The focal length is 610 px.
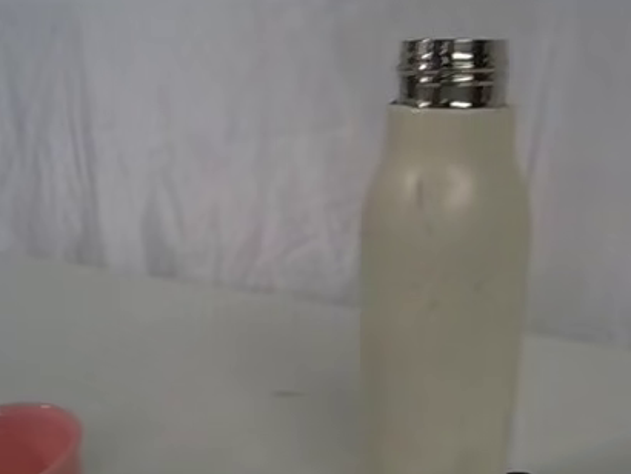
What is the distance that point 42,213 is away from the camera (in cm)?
82.3

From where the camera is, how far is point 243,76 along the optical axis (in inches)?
25.12

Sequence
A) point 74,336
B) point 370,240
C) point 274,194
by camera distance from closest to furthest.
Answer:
point 370,240 → point 74,336 → point 274,194

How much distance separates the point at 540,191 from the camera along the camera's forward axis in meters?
0.521

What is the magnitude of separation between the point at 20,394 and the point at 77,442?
248 mm

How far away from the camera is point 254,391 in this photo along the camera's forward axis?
1.417ft

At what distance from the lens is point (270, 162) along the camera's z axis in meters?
0.648

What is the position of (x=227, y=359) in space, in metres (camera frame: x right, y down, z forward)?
(-0.070, 0.098, 0.483)

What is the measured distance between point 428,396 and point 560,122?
1.182 feet

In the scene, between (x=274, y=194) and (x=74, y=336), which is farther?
(x=274, y=194)

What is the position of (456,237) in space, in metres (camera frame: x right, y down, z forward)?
(0.047, 0.000, 0.200)

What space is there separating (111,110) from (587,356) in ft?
1.883

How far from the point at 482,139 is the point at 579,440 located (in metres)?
0.248

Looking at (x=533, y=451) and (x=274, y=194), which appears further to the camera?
(x=274, y=194)

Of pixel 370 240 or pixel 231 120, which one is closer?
pixel 370 240

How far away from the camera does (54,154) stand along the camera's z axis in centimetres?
78.6

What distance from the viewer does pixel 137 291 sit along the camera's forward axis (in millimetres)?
639

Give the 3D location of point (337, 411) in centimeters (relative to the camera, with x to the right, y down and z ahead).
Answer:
(1.5, 11.8, 40.0)

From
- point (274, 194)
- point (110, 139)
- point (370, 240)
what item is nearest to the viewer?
point (370, 240)

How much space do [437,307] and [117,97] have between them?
604mm

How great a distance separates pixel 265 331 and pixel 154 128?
0.303 metres

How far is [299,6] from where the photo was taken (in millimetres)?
594

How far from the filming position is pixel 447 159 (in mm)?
200
